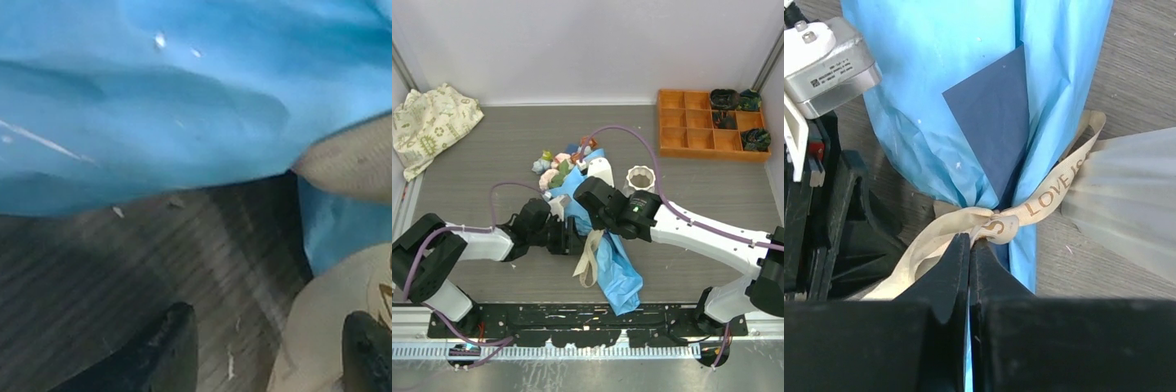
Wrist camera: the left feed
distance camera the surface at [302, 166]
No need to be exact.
12 centimetres

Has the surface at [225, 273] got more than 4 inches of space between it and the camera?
Yes

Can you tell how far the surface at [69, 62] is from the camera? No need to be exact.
8 centimetres

